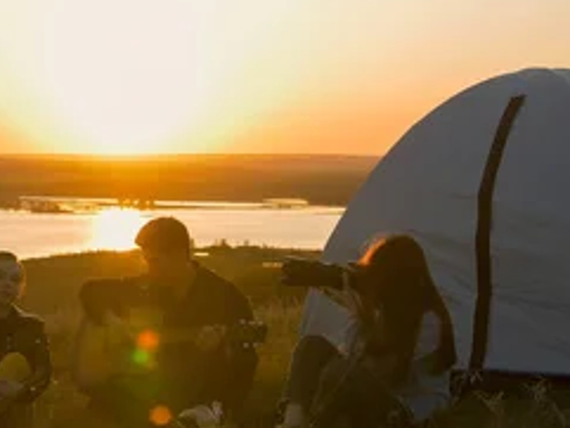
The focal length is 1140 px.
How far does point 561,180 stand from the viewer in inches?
338

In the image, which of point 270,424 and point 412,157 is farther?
point 412,157

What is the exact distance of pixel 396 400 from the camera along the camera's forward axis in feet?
22.9

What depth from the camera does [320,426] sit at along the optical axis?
6.86 metres

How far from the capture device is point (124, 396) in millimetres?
7497

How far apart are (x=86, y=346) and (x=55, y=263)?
737 inches

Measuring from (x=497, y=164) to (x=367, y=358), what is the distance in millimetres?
2314

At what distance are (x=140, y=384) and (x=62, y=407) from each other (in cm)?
110

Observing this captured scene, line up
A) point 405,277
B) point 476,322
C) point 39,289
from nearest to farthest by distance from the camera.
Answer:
1. point 405,277
2. point 476,322
3. point 39,289

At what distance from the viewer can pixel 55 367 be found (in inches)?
404

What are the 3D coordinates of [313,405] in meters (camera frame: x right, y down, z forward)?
(0.17, 1.15, 6.91)

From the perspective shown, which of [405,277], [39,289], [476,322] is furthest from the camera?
[39,289]

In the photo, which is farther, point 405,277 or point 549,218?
point 549,218

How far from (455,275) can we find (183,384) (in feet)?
7.67

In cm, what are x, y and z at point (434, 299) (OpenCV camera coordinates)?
(89, 52, 709)

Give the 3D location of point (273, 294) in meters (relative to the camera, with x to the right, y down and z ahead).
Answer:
(-0.19, 1.23, 17.50)

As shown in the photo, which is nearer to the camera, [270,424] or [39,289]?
[270,424]

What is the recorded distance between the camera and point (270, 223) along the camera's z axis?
2233 inches

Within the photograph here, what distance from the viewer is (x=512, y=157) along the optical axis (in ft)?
28.8

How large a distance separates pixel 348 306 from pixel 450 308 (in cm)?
164

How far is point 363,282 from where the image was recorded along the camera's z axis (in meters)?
7.01

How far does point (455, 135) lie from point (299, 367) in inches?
116

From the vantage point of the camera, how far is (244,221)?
5880cm
